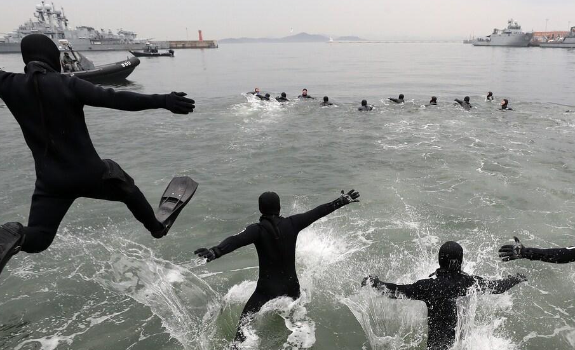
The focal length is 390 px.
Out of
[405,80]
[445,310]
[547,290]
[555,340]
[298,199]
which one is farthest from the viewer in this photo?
[405,80]

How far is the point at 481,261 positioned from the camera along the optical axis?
20.7 feet

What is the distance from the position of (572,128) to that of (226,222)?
50.3 feet

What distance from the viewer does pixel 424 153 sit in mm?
13215

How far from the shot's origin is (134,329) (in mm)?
5637

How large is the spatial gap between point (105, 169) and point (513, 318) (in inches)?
212

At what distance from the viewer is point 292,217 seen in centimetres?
454

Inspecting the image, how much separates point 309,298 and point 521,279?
311cm

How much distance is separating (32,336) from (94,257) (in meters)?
2.17

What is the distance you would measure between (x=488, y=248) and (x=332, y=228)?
10.0 feet

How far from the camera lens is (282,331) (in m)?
5.22

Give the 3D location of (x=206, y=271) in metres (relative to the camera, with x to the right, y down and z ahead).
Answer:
(-1.36, 1.67, 6.92)

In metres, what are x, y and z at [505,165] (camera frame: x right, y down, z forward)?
(6.75, -0.30, 11.38)

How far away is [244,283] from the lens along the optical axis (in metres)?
6.43

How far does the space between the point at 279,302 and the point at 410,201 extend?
552cm

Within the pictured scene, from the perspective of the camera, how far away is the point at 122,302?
20.6 ft

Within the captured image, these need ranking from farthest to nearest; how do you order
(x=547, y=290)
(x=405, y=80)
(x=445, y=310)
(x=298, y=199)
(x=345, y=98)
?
(x=405, y=80)
(x=345, y=98)
(x=298, y=199)
(x=547, y=290)
(x=445, y=310)

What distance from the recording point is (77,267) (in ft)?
24.1

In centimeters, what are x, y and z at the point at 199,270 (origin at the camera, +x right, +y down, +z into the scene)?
(-148, 166, 696)

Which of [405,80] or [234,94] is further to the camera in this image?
[405,80]

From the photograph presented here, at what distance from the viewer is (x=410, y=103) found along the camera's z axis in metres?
23.0

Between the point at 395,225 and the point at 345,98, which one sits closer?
the point at 395,225

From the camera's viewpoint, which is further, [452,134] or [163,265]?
[452,134]
